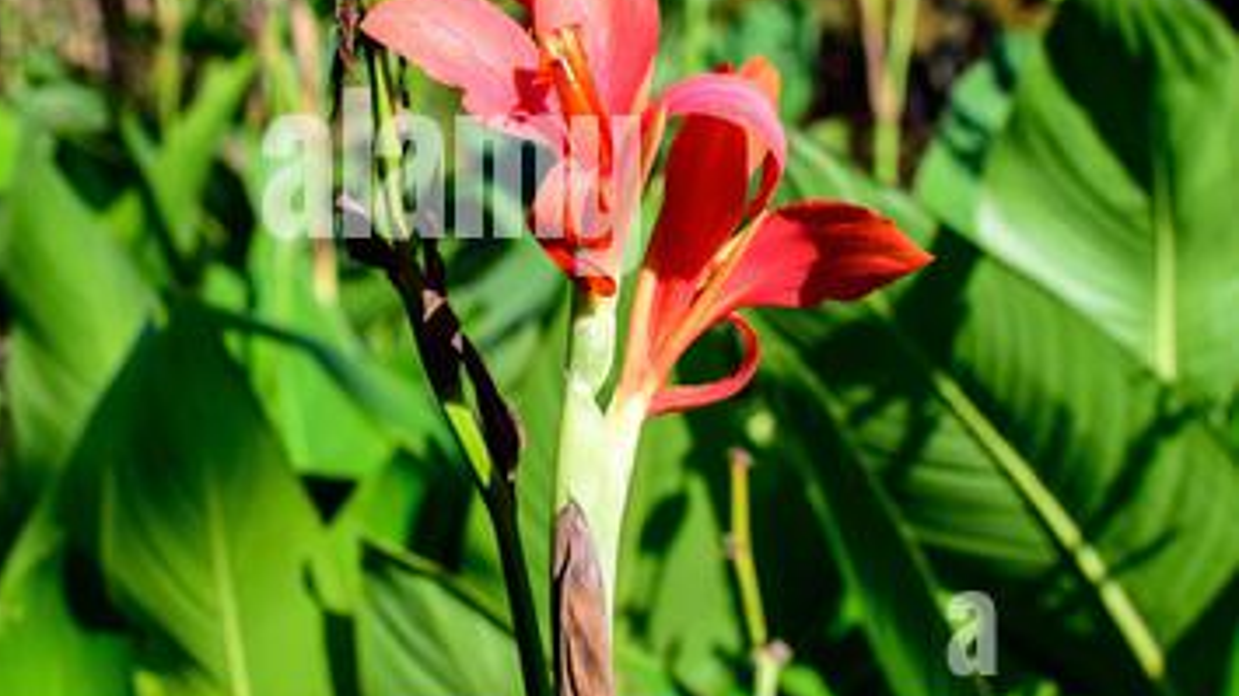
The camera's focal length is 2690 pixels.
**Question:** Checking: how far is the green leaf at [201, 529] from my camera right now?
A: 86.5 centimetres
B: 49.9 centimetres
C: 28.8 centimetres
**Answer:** A

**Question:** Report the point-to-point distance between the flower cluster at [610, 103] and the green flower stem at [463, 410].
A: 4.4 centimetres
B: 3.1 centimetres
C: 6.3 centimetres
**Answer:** C

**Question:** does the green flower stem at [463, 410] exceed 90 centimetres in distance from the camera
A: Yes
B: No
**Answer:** B

